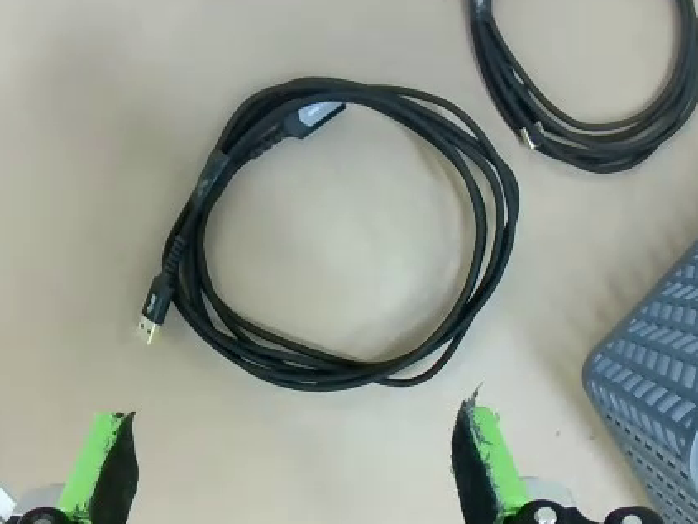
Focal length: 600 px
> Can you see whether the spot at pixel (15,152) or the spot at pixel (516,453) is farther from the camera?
the spot at pixel (516,453)
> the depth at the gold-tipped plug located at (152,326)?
11.3 in
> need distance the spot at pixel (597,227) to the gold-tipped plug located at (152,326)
9.9 in
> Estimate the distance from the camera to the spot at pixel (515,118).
12.2 in
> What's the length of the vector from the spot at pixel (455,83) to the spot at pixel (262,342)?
6.8 in
